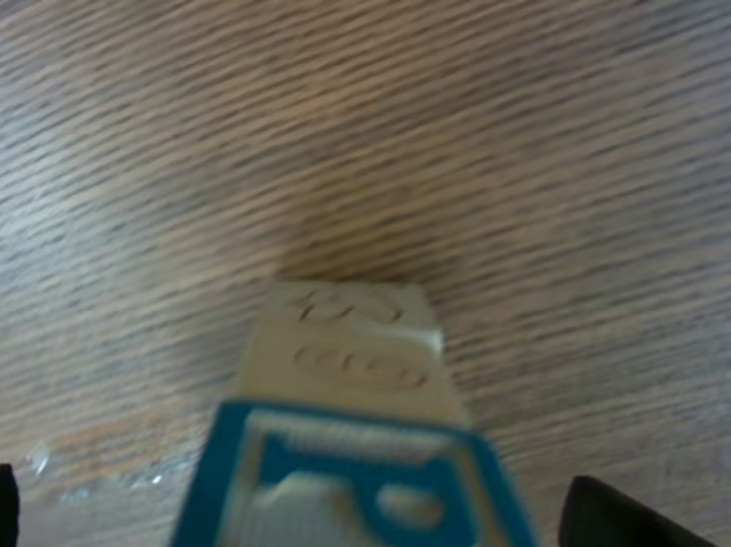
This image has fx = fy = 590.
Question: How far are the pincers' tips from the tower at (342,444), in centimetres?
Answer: From the fingertips, the distance to the tower at (342,444) comes to 4.0 cm.

